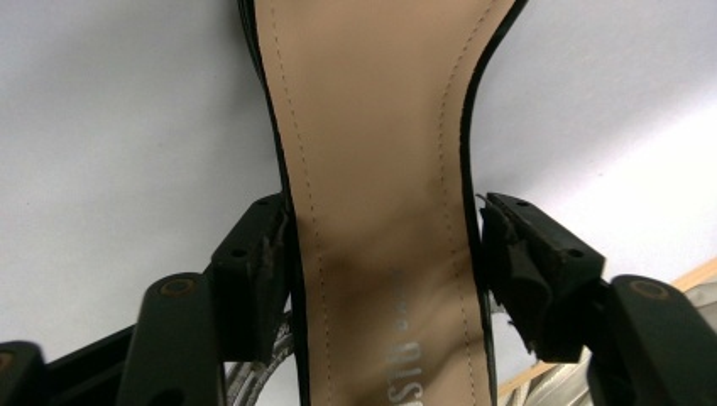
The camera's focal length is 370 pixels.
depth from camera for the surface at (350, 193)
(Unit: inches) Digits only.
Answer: 3.5
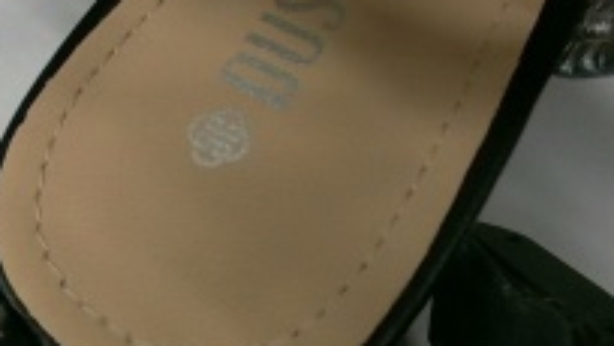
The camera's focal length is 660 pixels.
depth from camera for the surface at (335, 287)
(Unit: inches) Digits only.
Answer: 3.3
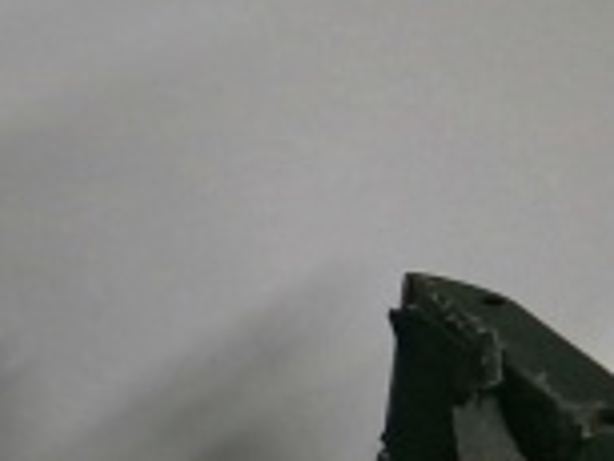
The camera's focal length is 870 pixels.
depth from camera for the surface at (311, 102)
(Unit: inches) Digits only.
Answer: 6.2
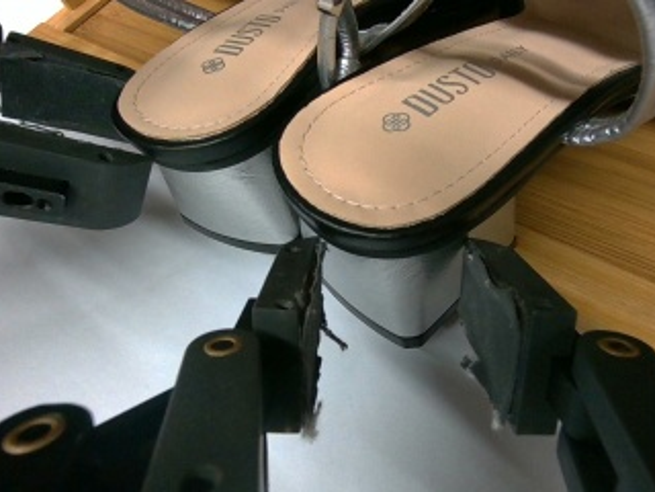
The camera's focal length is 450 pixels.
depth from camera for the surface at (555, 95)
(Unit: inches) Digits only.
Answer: 4.1
